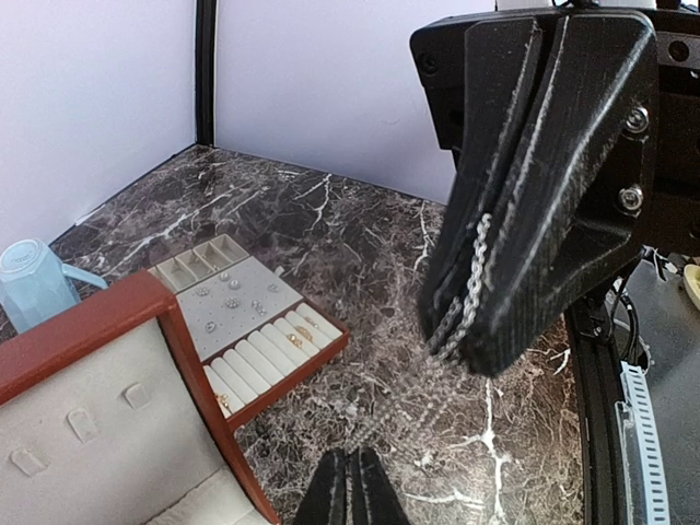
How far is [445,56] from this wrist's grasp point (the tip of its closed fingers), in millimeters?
119

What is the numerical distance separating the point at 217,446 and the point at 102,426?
0.063 meters

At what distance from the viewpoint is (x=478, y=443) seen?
303 mm

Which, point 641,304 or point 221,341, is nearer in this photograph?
point 221,341

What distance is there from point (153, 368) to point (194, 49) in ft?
2.387

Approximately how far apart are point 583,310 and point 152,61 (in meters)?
0.799

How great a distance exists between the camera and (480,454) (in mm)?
294

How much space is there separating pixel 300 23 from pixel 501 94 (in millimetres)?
661

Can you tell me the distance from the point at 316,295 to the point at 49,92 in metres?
0.460

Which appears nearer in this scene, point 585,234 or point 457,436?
point 585,234

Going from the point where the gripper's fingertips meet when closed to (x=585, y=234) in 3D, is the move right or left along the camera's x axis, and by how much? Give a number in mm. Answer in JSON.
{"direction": "right", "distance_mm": 58}

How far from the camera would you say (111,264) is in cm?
41.6

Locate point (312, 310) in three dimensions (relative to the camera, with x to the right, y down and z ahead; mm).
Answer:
(-29, 46, 381)

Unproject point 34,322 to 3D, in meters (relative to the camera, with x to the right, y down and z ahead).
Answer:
(-0.277, 0.052, 0.258)

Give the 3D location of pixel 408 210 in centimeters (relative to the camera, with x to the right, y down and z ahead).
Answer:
(11.0, -8.8, 60.1)

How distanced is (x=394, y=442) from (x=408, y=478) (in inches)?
1.41

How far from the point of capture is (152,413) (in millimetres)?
128

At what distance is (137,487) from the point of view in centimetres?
12.8

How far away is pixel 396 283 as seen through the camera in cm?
46.0

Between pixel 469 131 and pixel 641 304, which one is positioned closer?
pixel 469 131

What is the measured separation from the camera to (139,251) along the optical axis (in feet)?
1.453

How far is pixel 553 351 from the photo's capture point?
1.309 feet

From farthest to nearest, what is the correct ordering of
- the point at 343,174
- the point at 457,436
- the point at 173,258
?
the point at 343,174 → the point at 173,258 → the point at 457,436

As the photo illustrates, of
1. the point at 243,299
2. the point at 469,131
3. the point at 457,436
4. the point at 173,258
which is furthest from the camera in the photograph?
the point at 173,258

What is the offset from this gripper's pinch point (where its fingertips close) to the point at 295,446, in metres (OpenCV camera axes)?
(-0.040, 0.098, 0.194)

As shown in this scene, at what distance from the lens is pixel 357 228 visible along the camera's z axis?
54.1cm

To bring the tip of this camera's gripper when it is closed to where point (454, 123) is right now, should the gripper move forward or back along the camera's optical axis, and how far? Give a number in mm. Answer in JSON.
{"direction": "forward", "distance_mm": 24}
